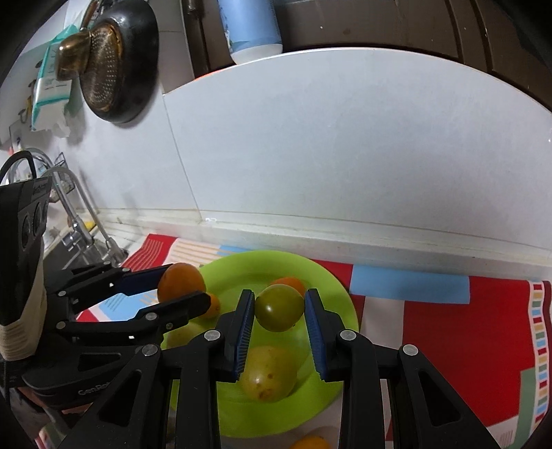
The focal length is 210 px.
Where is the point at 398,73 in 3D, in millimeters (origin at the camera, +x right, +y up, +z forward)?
(103, 141, 120)

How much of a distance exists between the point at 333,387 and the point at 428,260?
6.96 inches

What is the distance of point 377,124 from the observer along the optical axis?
0.523 feet

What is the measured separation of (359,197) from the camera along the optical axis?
0.215m

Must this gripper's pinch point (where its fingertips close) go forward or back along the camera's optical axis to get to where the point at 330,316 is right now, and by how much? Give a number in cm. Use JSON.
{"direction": "back", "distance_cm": 3.5}

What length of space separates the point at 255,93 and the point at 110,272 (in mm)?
212

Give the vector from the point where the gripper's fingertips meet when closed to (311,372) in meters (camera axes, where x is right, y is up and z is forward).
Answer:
(0.027, -0.079, 0.026)

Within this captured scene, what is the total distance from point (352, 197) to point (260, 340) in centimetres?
17.9

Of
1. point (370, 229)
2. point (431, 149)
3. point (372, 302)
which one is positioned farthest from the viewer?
point (370, 229)

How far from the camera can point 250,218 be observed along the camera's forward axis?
0.291 m

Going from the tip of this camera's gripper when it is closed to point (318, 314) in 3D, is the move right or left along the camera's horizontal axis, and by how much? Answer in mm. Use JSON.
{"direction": "right", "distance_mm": 18}

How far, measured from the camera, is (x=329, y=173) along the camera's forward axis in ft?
0.690

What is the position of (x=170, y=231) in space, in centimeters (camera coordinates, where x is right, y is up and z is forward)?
(-20.2, 1.1, 35.9)

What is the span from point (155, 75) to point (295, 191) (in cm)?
24.8

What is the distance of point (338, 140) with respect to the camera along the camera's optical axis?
18.5cm

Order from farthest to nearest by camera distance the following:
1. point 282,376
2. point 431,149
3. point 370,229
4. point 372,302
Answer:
point 370,229 → point 372,302 → point 431,149 → point 282,376

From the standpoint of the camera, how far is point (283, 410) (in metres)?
0.130

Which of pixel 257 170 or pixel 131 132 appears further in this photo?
pixel 131 132

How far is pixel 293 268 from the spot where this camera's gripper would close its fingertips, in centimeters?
12.3

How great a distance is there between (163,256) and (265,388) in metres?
0.294

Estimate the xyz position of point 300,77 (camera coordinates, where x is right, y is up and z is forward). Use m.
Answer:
(0.020, 0.147, 0.155)

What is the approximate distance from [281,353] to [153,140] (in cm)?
32.5

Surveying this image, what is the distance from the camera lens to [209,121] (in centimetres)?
21.4

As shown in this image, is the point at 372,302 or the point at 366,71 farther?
the point at 372,302

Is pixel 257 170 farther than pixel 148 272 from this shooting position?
Yes

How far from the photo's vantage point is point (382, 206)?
0.210 m

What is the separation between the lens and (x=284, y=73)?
0.156 m
